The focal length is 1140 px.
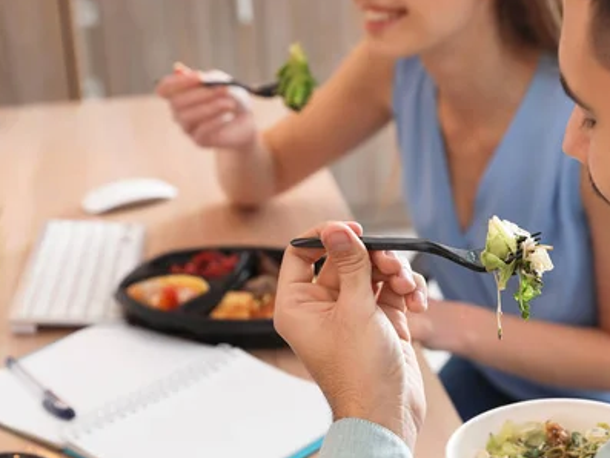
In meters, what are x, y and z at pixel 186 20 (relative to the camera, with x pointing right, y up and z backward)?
(-0.33, 0.59, -3.22)

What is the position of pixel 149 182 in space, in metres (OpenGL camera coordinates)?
(-0.24, 0.07, -1.80)

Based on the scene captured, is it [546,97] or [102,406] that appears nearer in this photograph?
[102,406]

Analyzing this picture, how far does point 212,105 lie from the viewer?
170 centimetres

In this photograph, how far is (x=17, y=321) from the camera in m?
1.37

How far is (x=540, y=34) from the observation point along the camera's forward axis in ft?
4.98

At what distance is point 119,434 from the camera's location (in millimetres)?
1136

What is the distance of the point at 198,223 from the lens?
1691mm

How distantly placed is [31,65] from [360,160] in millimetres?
1211

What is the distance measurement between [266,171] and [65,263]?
361 millimetres

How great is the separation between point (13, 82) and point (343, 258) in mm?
1809

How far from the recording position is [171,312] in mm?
1329

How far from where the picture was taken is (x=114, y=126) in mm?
2132

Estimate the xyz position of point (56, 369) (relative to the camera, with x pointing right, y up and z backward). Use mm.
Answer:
(-277, -157, -1272)

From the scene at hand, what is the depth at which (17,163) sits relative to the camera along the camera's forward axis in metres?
1.96

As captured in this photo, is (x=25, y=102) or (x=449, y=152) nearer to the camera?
(x=449, y=152)

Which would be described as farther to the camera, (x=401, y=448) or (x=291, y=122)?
(x=291, y=122)

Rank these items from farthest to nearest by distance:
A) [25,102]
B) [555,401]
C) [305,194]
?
[25,102] > [305,194] > [555,401]

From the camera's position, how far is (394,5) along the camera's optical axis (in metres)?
1.53

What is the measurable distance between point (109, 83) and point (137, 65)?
0.10m

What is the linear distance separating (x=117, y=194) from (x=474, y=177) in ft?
1.81

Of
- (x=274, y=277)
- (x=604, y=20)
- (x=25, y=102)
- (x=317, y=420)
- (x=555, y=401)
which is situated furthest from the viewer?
(x=25, y=102)

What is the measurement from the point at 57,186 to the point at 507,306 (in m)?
0.77
